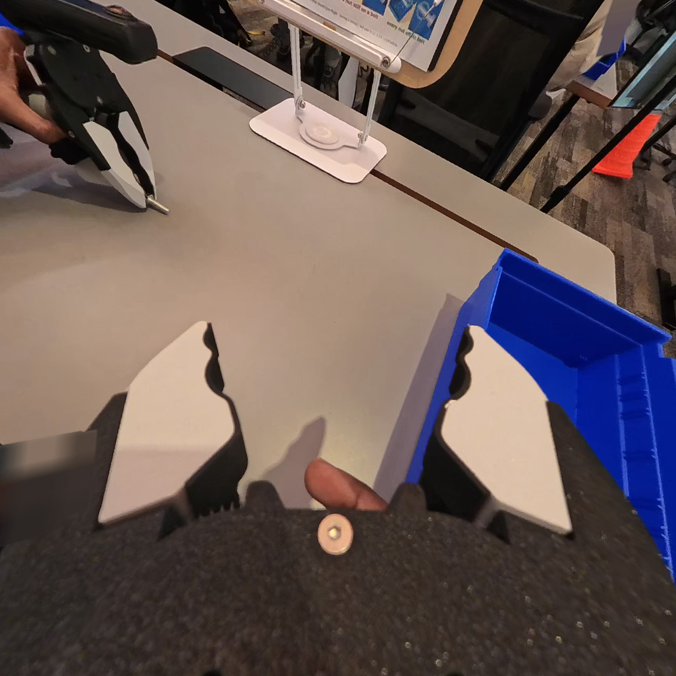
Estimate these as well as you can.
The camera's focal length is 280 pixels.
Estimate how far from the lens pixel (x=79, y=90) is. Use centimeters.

roughly 27 centimeters

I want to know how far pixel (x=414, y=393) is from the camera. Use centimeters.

roughly 33 centimeters

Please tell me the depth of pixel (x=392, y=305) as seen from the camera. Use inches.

roughly 15 inches

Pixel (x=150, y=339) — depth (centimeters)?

roughly 30 centimeters

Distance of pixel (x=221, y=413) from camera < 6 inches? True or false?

true

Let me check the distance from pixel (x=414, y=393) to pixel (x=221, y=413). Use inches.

roughly 11 inches

